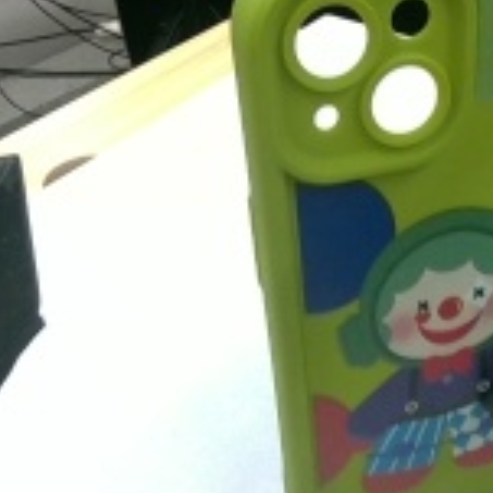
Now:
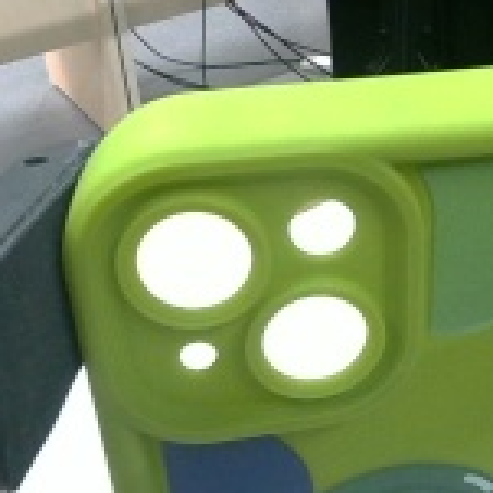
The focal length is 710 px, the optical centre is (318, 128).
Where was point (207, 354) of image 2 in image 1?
moved
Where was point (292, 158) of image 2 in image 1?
moved
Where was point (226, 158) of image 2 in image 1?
moved
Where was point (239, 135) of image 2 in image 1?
moved
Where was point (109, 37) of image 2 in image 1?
out of view
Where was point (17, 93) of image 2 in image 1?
out of view
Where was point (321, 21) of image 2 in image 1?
out of view
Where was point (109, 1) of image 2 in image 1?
out of view
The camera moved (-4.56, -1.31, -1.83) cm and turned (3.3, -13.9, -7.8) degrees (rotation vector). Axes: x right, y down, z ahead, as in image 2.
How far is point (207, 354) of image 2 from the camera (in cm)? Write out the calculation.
In image 1: it moved, so can't triangulate
Depth ≈ 8.8 cm
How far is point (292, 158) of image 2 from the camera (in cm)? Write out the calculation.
In image 1: it moved, so can't triangulate
Depth ≈ 8.0 cm
